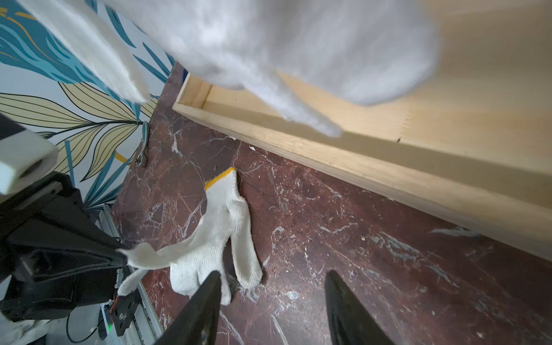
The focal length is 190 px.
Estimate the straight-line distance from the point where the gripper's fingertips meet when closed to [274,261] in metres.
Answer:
0.137

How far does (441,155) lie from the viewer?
0.513ft

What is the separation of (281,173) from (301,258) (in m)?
0.097

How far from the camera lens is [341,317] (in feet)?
0.243

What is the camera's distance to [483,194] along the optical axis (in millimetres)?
105

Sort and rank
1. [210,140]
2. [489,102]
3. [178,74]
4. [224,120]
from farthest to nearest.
[178,74]
[210,140]
[224,120]
[489,102]

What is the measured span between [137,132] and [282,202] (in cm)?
62.8

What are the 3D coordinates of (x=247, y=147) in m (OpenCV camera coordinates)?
(-0.037, -0.033, 0.304)

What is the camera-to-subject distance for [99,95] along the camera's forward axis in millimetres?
554

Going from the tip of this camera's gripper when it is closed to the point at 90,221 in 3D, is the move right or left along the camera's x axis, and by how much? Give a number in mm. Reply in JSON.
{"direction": "left", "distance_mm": 177}

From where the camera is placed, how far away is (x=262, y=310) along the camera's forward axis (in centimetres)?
21.7

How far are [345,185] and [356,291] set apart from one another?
90mm

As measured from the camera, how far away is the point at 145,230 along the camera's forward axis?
1.392 feet

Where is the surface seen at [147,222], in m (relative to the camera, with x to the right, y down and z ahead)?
(-0.275, 0.110, 0.430)

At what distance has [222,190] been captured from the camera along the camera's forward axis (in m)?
0.297

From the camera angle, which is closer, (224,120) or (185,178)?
(224,120)

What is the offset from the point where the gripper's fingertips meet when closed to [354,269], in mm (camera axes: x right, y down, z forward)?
(75, 34, 81)

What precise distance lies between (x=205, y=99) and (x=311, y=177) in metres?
0.300

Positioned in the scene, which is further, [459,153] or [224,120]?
[224,120]

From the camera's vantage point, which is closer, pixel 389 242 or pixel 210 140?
pixel 389 242

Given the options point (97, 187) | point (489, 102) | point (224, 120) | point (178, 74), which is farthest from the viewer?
point (97, 187)

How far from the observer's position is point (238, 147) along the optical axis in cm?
31.7

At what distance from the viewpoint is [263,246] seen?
238mm

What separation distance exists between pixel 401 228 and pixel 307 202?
8.9 centimetres

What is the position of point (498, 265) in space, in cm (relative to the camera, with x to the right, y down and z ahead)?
(15.1, 6.0, 12.9)

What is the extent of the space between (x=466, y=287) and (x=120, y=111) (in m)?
0.795

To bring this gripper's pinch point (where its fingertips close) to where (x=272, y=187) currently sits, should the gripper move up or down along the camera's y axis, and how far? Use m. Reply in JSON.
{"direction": "up", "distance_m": 0.030}
